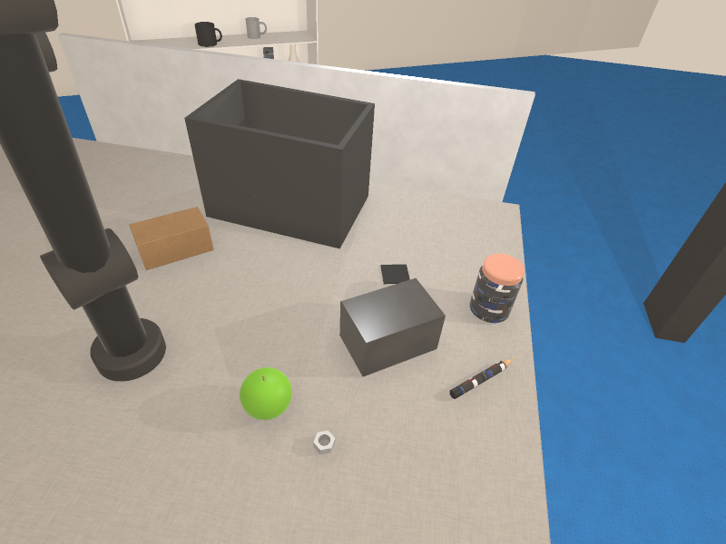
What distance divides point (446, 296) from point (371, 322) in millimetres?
219

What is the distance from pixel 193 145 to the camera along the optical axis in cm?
87.2

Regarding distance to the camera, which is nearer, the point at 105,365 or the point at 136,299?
the point at 105,365

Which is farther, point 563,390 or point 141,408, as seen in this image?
point 563,390

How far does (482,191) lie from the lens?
138.3cm

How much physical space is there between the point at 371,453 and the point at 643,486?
138.2 cm

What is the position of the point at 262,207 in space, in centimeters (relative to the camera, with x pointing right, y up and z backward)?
(-19.9, 12.9, -92.2)

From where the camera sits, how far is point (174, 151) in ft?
4.922

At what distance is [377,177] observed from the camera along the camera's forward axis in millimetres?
1419

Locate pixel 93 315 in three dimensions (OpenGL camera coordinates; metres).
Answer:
(-0.356, -0.057, -0.615)

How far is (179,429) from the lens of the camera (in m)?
0.639

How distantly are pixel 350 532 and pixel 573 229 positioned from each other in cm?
239.2

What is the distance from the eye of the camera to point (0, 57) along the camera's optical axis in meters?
0.359

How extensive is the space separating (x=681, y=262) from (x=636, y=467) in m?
0.864

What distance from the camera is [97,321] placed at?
24.53 inches

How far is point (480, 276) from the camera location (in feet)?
2.521

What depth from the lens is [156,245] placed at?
2.748ft

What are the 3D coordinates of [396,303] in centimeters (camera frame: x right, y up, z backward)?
(5.1, -4.8, -71.7)

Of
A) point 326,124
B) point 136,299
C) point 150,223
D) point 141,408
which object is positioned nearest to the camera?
point 141,408

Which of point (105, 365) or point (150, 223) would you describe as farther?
point (150, 223)

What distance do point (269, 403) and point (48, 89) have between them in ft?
1.387

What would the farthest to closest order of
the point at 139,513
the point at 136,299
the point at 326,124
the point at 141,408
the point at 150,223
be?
the point at 326,124 → the point at 150,223 → the point at 136,299 → the point at 141,408 → the point at 139,513

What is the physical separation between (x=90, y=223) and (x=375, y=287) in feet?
1.570
